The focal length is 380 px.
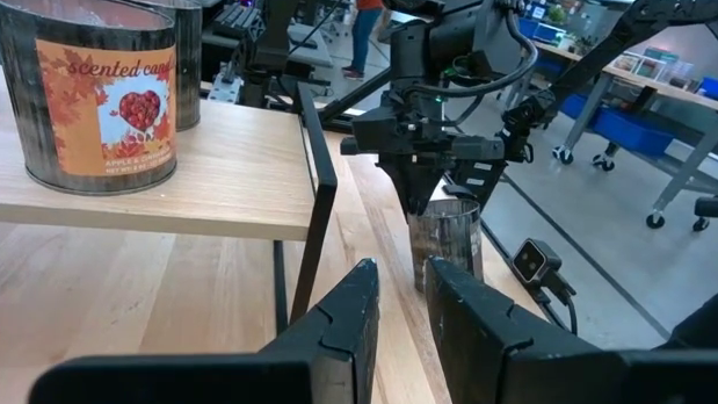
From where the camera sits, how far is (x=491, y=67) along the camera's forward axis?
12.51 inches

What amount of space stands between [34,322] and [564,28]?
15.670 ft

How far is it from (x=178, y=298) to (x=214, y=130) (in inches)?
6.10

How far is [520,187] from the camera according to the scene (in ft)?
8.968

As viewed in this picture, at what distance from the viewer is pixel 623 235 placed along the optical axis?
2455 millimetres

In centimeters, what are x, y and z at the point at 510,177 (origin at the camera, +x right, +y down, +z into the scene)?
(116.9, -19.2, 286.9)

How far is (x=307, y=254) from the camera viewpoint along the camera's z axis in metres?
0.235

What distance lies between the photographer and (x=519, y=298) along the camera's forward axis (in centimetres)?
45.9

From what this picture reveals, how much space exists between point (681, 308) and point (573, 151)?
2.313m

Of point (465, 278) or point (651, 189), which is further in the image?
point (651, 189)

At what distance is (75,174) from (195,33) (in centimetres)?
13.7

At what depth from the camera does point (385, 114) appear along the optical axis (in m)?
0.352

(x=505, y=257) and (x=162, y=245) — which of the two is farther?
(x=505, y=257)

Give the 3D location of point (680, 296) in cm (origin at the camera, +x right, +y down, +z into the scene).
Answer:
(171.5, 50.5, 195.7)

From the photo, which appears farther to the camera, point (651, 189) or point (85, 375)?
point (651, 189)

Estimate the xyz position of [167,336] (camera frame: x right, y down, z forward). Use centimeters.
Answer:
(-15.5, 10.9, 30.4)

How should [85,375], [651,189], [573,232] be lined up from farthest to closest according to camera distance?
[651,189], [573,232], [85,375]

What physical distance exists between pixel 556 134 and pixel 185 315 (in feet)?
14.995

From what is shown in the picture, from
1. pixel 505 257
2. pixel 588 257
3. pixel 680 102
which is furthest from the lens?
pixel 680 102

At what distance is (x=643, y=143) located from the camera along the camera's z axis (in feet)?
9.691

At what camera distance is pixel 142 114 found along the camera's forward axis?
0.197 metres

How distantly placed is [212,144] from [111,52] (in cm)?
11.6

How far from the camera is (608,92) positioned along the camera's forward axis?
3.366m
